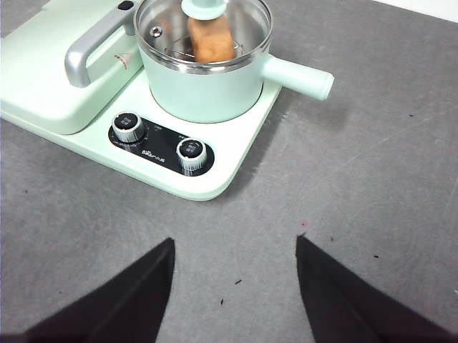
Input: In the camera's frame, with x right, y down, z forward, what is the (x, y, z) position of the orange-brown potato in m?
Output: (-0.025, -0.147, 0.364)
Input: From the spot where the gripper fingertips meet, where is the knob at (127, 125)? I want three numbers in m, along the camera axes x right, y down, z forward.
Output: (-0.123, -0.081, 0.247)
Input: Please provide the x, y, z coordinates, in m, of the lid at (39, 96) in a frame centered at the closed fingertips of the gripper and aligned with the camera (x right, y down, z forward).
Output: (-0.225, -0.115, 0.248)
